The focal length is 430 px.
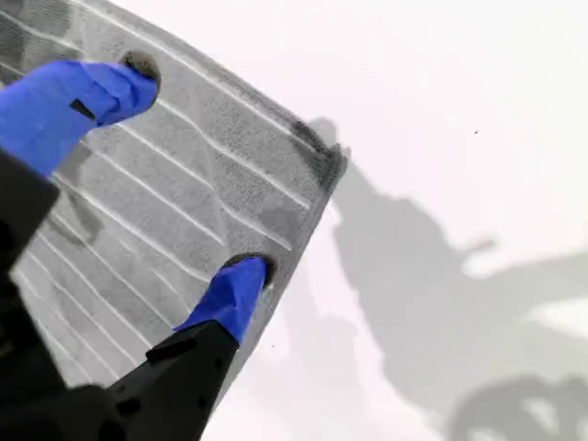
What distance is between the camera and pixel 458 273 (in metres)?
0.173

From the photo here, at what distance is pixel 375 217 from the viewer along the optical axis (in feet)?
0.598

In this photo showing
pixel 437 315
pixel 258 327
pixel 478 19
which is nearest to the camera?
pixel 478 19

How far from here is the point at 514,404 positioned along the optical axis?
17.5cm

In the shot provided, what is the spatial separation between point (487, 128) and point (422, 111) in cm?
2.4

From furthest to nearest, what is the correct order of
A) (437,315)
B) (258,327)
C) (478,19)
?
1. (258,327)
2. (437,315)
3. (478,19)

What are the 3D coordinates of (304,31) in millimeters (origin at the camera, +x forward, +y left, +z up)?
(178, -5, 78)

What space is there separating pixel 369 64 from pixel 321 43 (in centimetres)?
2.3

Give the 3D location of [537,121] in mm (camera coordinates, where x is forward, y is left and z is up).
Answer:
(149, -84, 34)

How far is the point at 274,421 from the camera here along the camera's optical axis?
0.772 ft

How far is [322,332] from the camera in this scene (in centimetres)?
20.8

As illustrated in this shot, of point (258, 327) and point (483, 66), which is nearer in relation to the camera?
point (483, 66)

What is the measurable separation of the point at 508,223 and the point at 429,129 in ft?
0.151

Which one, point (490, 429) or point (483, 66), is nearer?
point (483, 66)

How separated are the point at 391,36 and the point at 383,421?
17.1 centimetres

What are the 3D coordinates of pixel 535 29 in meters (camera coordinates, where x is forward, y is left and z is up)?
(0.143, -0.081, 0.064)

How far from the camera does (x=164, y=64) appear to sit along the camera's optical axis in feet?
0.653

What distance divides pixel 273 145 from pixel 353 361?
108 millimetres

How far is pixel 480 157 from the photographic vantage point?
15.9cm

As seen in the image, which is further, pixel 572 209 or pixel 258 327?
pixel 258 327

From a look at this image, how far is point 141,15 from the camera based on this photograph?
206 mm

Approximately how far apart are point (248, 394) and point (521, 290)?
6.00 inches

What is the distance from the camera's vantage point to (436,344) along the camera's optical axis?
184mm
